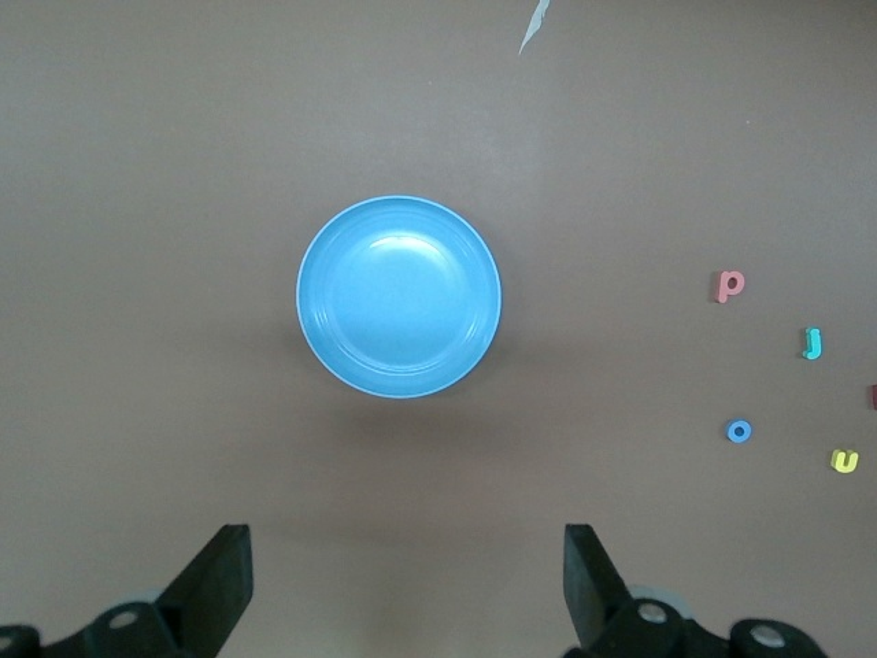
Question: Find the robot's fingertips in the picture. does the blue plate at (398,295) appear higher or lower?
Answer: In the picture, the blue plate at (398,295) appears higher than the robot's fingertips.

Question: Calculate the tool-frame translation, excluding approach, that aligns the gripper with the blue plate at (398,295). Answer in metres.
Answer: Move the gripper 0.035 m left and 0.069 m up.

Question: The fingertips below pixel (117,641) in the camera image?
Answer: No.

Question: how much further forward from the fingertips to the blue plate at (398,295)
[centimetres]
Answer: 37.5 cm in the pointing direction.

